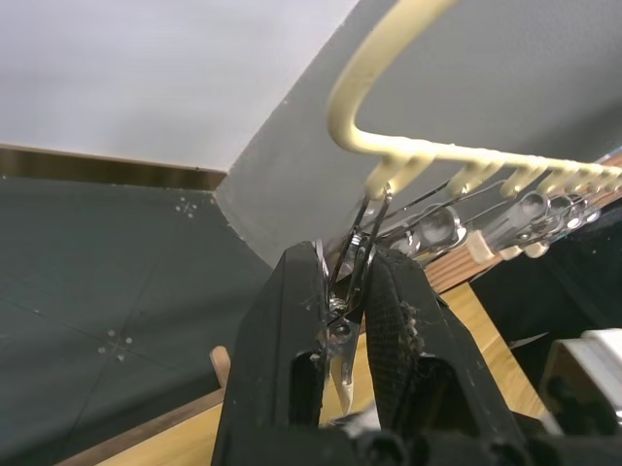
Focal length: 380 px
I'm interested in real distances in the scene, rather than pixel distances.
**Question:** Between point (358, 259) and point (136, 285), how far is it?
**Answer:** The Euclidean distance from point (136, 285) to point (358, 259) measures 95.2 cm.

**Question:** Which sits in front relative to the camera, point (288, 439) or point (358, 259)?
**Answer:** Comparing point (288, 439) and point (358, 259), the smaller distance from the camera belongs to point (288, 439).

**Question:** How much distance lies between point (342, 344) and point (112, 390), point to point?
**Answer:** Measured in 3D, the distance from point (342, 344) to point (112, 390) is 85.1 cm.

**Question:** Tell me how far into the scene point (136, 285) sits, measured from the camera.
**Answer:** The distance between the lens and point (136, 285) is 92.7 cm.

